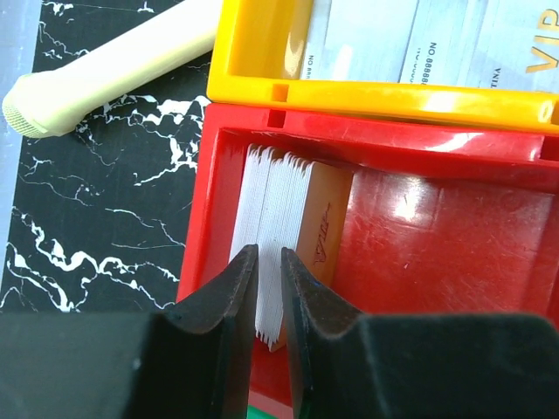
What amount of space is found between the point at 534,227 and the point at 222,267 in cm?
15.2

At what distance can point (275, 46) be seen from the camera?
0.173m

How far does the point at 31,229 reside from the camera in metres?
0.331

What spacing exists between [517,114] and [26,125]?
31.4 centimetres

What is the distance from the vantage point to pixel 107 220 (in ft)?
0.935

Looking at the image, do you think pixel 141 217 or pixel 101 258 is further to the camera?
pixel 101 258

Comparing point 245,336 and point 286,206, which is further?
point 286,206

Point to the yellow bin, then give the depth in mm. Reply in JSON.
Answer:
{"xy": [262, 44], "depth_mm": 163}

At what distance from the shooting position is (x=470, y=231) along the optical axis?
0.173 meters

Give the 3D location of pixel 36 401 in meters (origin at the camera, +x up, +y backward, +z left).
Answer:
(-0.016, -0.029, 0.020)

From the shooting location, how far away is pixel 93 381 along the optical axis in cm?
3.0

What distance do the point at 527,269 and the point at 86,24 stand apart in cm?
36.4

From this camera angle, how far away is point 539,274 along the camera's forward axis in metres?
0.162

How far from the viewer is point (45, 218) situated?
32.0 centimetres

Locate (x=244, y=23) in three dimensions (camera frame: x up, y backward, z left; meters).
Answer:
(0.083, -0.149, 0.012)

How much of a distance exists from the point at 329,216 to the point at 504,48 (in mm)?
109

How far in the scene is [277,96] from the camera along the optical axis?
138 mm

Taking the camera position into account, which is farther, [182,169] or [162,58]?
[182,169]

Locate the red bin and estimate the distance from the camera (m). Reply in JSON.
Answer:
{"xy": [218, 209], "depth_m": 0.162}
